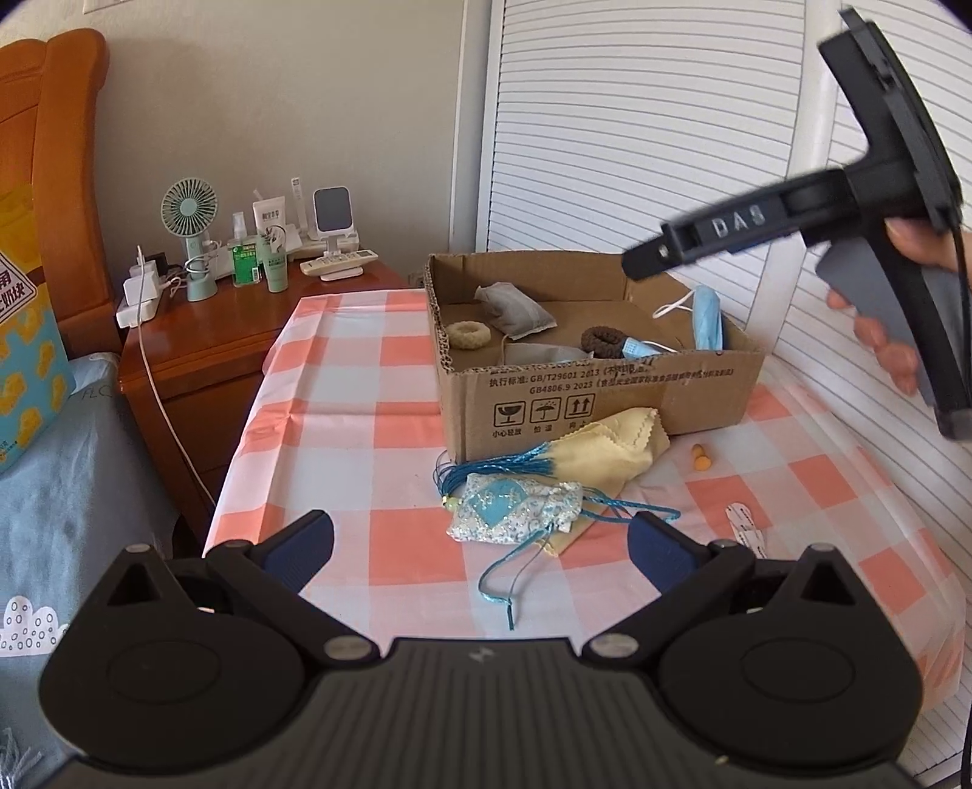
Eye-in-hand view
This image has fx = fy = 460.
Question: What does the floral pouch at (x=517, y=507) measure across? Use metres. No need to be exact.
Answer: Approximately 0.04 metres.

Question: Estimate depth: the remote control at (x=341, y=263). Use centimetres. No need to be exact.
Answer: Close to 72 centimetres.

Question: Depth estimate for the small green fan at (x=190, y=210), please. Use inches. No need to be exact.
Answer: The camera is 23 inches from the small green fan at (x=190, y=210).

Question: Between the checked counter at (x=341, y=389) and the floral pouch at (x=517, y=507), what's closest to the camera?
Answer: The floral pouch is in front.

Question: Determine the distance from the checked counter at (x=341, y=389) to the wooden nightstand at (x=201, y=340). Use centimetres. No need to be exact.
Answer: About 34 centimetres apart.

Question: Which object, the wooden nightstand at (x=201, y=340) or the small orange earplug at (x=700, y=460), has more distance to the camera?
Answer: The farther one is the wooden nightstand.

